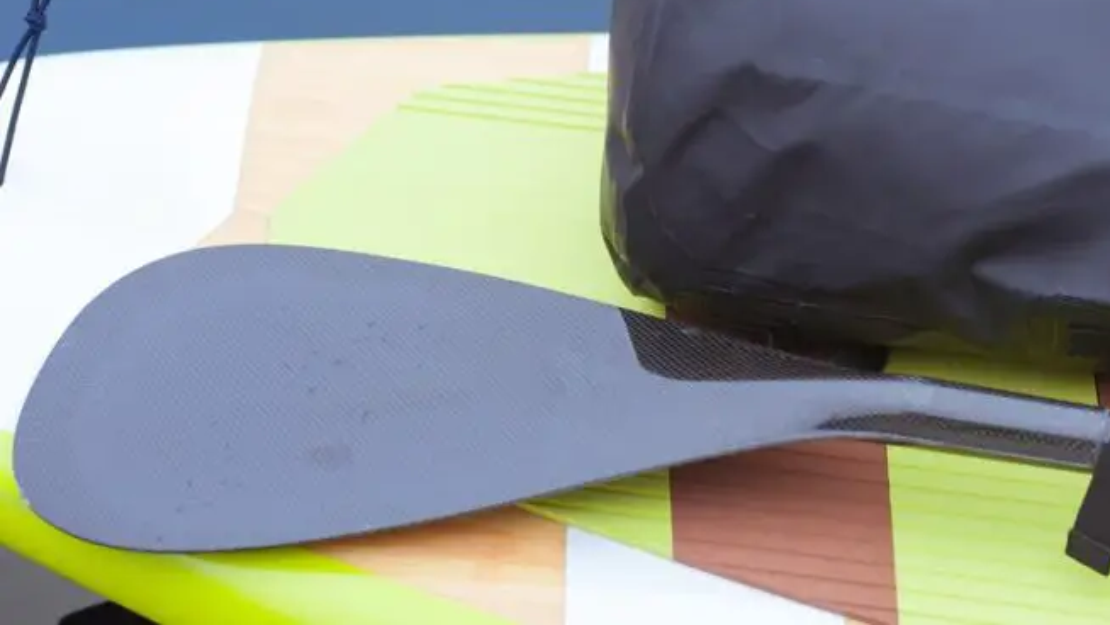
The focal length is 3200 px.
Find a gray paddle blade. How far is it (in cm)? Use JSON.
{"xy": [375, 399], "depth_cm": 158.9}
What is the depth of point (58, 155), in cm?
177.8
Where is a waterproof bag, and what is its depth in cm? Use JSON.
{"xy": [1061, 119], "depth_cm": 156.0}
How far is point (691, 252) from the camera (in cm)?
159.6
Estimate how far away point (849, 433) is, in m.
1.550
